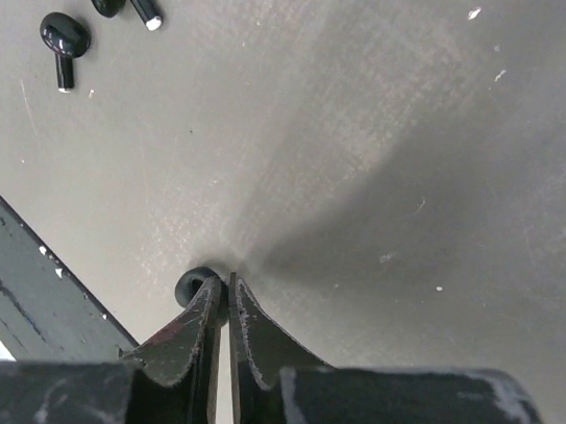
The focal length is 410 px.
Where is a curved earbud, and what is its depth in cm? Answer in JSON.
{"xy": [65, 35], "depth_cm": 16.0}
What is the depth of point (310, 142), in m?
0.128
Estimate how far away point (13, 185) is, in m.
0.234
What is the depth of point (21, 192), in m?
0.231
